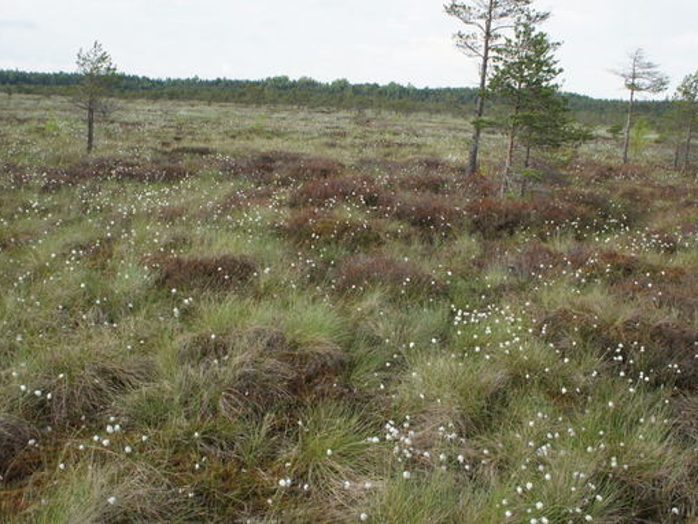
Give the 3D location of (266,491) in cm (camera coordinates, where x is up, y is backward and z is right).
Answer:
(-157, -327, -56)

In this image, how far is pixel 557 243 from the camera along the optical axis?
8917 mm

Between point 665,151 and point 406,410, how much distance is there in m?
49.6

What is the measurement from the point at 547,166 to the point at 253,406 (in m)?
14.7

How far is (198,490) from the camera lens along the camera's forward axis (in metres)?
3.27

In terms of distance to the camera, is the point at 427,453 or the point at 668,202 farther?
the point at 668,202

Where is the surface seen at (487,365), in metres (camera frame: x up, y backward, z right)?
(-1.02, -4.60, 1.37)

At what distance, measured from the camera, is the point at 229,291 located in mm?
6132

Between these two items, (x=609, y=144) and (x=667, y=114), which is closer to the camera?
(x=667, y=114)

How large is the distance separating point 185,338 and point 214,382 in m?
0.77

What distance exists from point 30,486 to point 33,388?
1.10 m

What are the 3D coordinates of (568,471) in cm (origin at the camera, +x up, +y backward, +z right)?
(-146, -324, 154)

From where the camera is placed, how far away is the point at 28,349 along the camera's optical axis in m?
4.59

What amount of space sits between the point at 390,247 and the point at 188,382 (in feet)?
16.4

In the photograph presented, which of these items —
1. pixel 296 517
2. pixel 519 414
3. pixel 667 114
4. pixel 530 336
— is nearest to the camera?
pixel 296 517

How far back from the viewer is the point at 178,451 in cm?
357

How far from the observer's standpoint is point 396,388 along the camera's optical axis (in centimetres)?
432

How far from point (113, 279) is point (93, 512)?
4110 mm

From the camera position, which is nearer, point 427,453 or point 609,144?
point 427,453

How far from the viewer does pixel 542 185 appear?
15674 mm

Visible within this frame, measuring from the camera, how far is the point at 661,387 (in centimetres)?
429

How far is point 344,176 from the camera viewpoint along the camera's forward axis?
46.6ft

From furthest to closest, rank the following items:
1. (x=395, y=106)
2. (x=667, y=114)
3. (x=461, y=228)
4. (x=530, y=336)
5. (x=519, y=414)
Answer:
(x=395, y=106) > (x=667, y=114) > (x=461, y=228) > (x=530, y=336) > (x=519, y=414)
